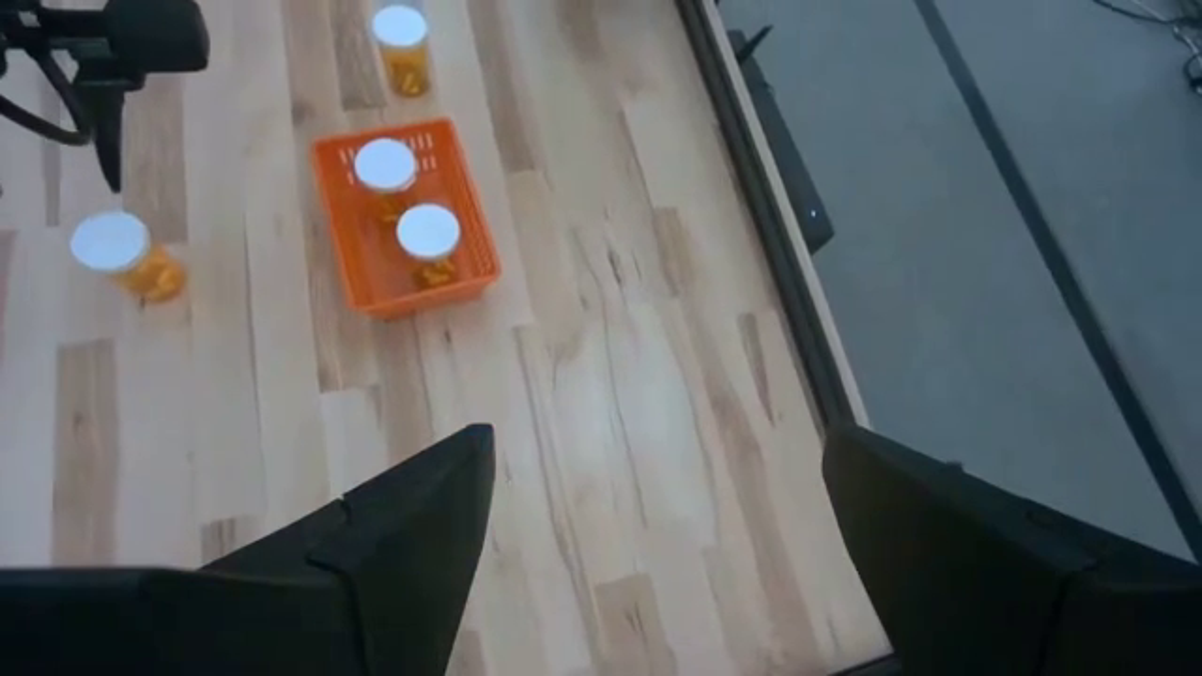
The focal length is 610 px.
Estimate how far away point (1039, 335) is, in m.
1.620
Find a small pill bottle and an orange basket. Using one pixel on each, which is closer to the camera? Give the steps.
Small pill bottle: at (115, 250), depth ≈ 41.2 cm
Orange basket: at (389, 275), depth ≈ 50.6 cm
Depths: 41.2 < 50.6
Closer: small pill bottle
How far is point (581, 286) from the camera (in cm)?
53.5
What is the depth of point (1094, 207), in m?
1.802
